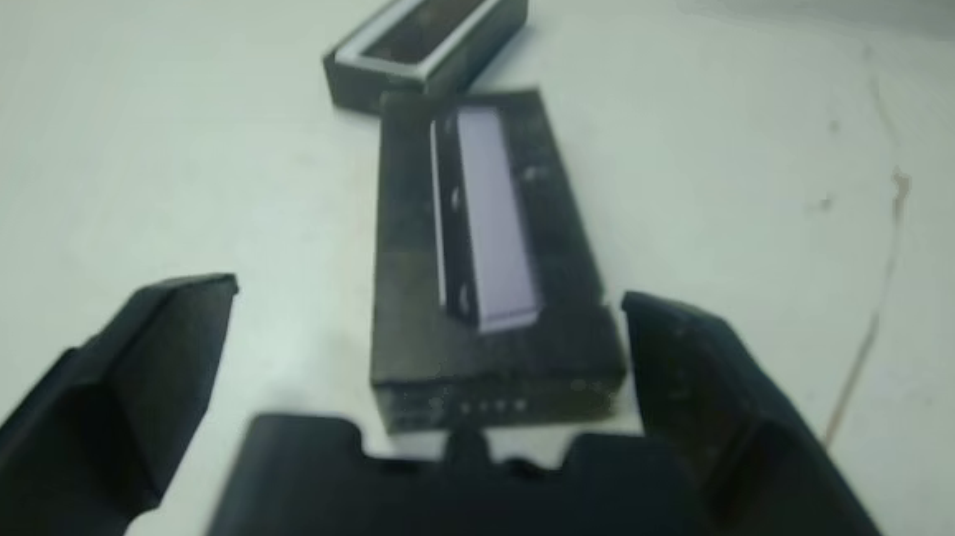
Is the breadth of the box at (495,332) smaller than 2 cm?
Nope.
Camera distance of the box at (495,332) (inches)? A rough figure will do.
Roughly 4 in.
